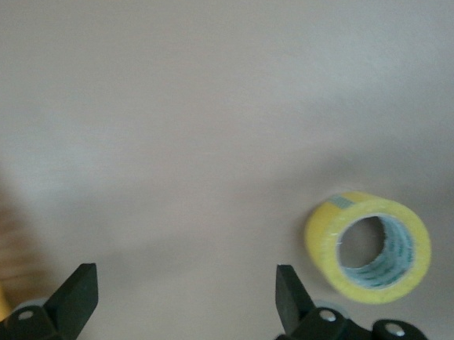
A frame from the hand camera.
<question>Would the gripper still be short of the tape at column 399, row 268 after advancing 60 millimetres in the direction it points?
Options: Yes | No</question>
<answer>Yes</answer>
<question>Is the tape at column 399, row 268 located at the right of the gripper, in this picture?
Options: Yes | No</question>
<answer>Yes</answer>
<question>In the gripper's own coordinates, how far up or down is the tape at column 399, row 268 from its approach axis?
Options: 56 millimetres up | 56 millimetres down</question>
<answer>56 millimetres down</answer>
